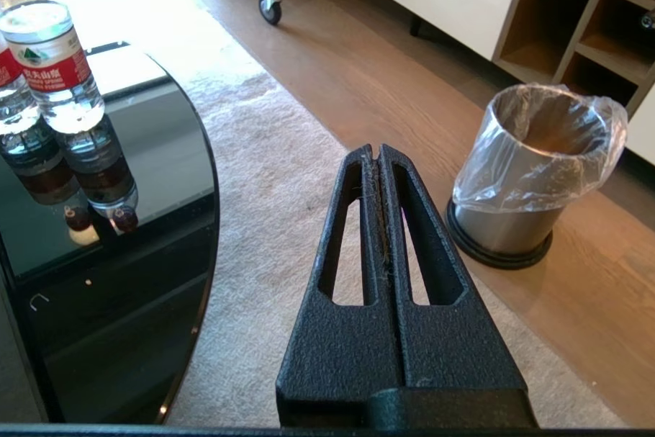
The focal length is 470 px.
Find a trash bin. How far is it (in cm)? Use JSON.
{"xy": [550, 140], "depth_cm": 88.7}
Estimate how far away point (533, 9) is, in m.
1.178
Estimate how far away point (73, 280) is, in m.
0.399
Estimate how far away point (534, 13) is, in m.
1.192
